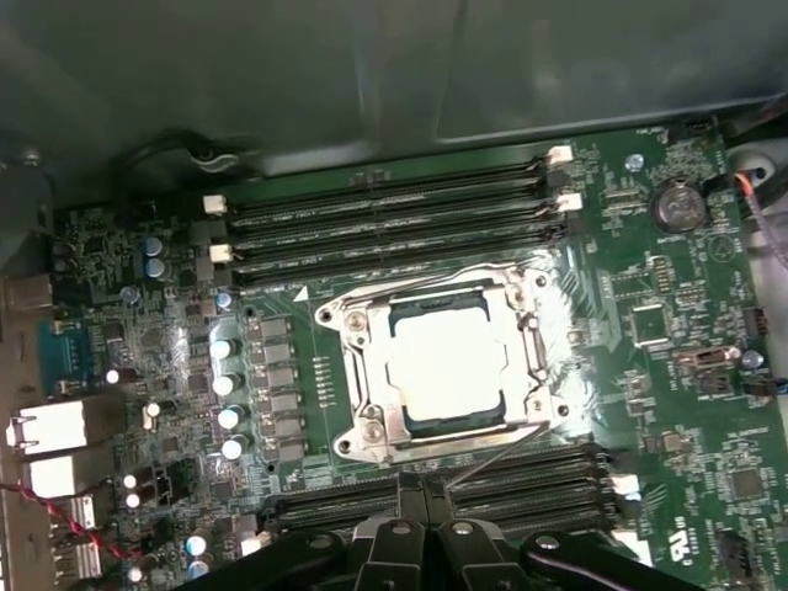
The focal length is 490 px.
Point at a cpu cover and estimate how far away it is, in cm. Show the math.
Location: (371, 371)
Opposite edges: (346, 378), (542, 347)
Span in pixels = sqrt((542 - 346)^2 + (378 - 347)^2) = 198 px
True span ≈ 8.4 cm
Depth = focal length * true span / span in pixels = 490 * 8.4 / 198 = 20.8 cm
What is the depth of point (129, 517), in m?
0.20
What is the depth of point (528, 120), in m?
0.20
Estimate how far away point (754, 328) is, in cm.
21.0
